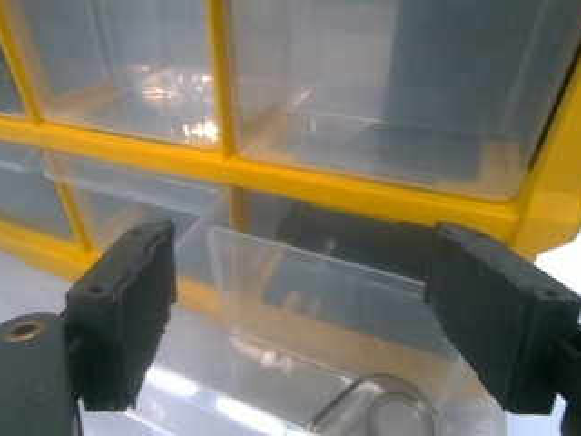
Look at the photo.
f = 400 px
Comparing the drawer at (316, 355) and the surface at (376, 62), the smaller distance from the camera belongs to the surface at (376, 62).
